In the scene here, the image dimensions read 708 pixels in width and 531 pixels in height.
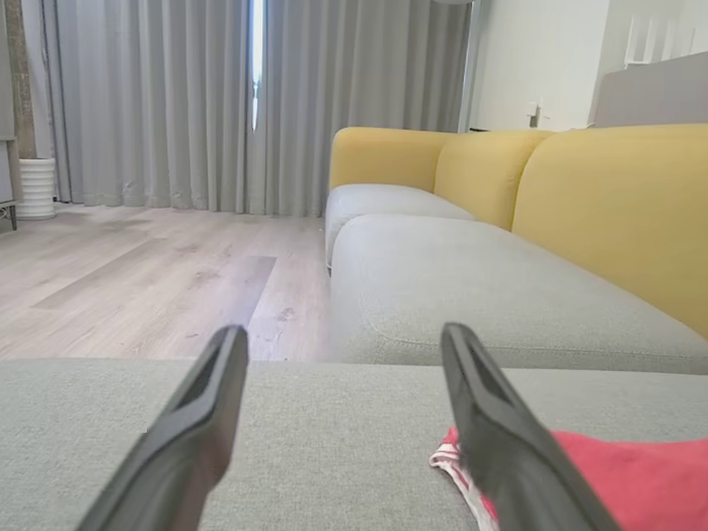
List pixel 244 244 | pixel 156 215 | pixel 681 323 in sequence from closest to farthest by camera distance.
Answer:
pixel 681 323 < pixel 244 244 < pixel 156 215

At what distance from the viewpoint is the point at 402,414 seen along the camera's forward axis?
1.259 ft

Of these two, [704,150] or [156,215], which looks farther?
[156,215]

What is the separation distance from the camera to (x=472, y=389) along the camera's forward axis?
0.083m

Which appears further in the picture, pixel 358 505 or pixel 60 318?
pixel 60 318

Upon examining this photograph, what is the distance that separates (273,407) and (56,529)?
6.66 inches

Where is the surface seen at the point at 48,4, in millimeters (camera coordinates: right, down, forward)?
(-2076, -1774, 3350)

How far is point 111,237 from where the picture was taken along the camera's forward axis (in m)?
2.634

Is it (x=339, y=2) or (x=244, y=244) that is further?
(x=339, y=2)

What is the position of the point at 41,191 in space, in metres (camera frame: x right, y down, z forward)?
(-1.875, -0.449, 2.918)

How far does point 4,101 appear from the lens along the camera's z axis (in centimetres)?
298.8

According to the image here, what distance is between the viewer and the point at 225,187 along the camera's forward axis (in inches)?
146.25

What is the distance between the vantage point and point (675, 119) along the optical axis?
4.618ft

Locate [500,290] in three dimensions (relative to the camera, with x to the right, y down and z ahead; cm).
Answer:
(24.0, 4.1, 81.8)

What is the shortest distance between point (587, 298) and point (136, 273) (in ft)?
5.778

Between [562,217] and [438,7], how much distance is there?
269.9 centimetres

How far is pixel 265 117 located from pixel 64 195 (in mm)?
1610

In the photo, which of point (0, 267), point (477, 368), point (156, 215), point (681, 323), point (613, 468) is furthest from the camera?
point (156, 215)

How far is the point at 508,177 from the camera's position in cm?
177.7

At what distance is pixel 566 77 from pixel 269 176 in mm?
2220

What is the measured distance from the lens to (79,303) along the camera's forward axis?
1.622 m

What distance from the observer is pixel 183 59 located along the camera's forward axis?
3.498 m

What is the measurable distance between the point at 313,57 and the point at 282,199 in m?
1.010
